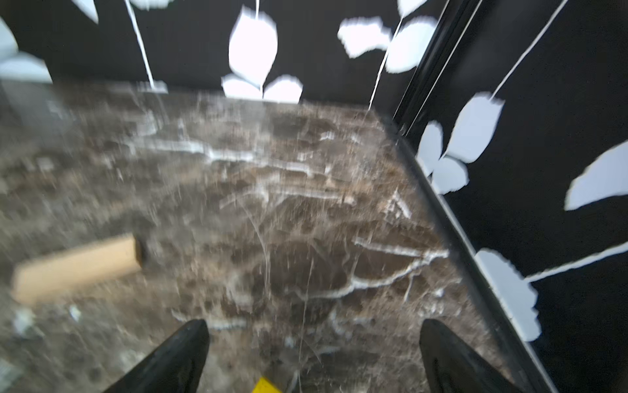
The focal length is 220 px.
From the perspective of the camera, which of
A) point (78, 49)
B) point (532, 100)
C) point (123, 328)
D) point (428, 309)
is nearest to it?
point (123, 328)

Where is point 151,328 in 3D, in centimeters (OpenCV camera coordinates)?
(-12.5, 9.2, 17.2)

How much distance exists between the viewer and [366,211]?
27.6cm

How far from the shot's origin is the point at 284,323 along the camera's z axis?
189mm

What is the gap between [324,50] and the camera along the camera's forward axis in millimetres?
356

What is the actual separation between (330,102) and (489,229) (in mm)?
323

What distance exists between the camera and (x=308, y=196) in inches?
10.89

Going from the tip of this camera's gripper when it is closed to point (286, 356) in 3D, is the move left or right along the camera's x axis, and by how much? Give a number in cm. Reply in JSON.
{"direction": "left", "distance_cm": 2.1}

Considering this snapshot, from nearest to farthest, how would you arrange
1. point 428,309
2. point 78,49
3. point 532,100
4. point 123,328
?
point 123,328 → point 428,309 → point 532,100 → point 78,49

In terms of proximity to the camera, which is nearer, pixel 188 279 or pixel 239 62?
pixel 188 279

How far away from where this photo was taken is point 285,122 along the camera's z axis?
35.9 centimetres

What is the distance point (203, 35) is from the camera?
0.32 metres

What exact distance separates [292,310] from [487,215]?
0.997ft

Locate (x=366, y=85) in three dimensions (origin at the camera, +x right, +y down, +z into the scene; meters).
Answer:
(0.104, -0.202, 0.408)

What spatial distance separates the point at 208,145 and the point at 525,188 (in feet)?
1.34

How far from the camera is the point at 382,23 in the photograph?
34.0 centimetres

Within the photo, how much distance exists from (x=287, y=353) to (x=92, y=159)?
0.30m

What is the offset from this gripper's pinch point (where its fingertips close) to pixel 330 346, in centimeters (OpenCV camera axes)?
(1.6, 6.2, 8.8)

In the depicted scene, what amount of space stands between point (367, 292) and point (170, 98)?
0.39 m

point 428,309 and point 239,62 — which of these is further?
point 239,62

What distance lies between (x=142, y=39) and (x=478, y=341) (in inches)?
20.95

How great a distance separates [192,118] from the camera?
329 mm

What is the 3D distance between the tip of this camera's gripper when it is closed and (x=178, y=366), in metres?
0.05

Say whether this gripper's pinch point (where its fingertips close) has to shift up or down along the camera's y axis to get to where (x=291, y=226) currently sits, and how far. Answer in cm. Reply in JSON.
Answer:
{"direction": "up", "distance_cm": 2.6}

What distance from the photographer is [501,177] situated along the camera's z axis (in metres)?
0.30

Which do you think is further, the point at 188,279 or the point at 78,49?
the point at 78,49

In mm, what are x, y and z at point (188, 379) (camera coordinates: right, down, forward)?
(-45, 61, 81)
